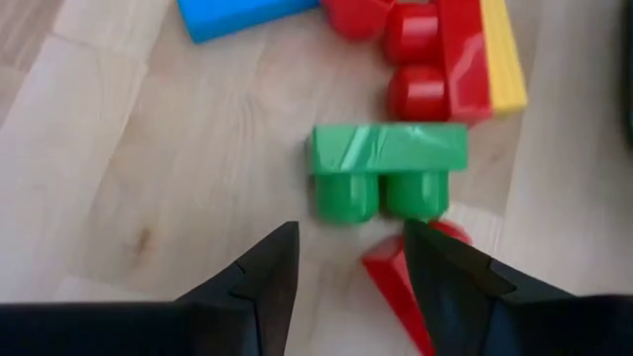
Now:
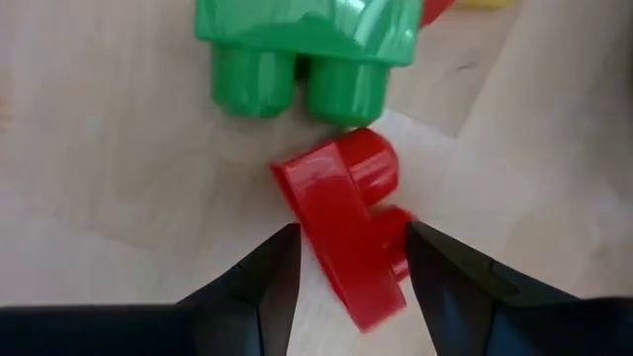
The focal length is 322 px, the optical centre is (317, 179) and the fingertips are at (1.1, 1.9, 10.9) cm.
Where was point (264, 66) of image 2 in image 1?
[356, 186]
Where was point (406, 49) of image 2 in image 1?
[461, 158]
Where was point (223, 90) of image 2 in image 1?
[327, 207]
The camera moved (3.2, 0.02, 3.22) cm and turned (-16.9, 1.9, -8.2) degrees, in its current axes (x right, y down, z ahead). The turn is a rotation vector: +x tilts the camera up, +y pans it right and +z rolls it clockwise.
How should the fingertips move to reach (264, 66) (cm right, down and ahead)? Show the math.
Match in image 1: (356, 186)
Lens distortion: small
With the camera's turn undone = (356, 186) rotated by (16.9, -1.9, 8.2) degrees = (352, 94)
Disparity in x = 352 − 264 = 88 px
Pixels from centre = 352 − 317 = 35 px
Depth = (focal length × move right − pixels from centre × move ahead) / disparity = (322 × 3.2 − 35 × 3.22) / 88 = (1030.4 − 112.7) / 88 = 917.7 / 88 = 10.4 cm
Right of the camera = (x − centre x) × depth / focal length = (264 − 317) × 10.4 / 322 = -1.7 cm
Down from the camera = (y − centre y) × depth / focal length = (66 − 179) × 10.4 / 322 = -3.6 cm
From the fingertips = (right, down, depth) − fingertips = (-1.7, -3.6, 10.4) − (1.1, 1.9, 10.9) = (-2.8, -5.5, -0.5) cm
Between the fingers? no
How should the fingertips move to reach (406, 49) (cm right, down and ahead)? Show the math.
Match in image 1: (461, 158)
Lens distortion: small
With the camera's turn undone = (461, 158) rotated by (16.9, -1.9, 8.2) degrees = (464, 81)
Disparity in x = 464 − 406 = 58 px
Pixels from centre = 464 − 317 = 147 px
Depth = (focal length × move right − pixels from centre × move ahead) / disparity = (322 × 3.2 − 147 × 3.22) / 58 = (1030.4 − 473.34) / 58 = 557.06 / 58 = 9.6 cm
Right of the camera = (x − centre x) × depth / focal length = (406 − 317) × 9.6 / 322 = 2.7 cm
Down from the camera = (y − centre y) × depth / focal length = (49 − 179) × 9.6 / 322 = -3.9 cm
From the fingertips = (right, down, depth) − fingertips = (2.7, -3.9, 9.6) − (1.1, 1.9, 10.9) = (1.6, -5.8, -1.3) cm
Between the fingers? no
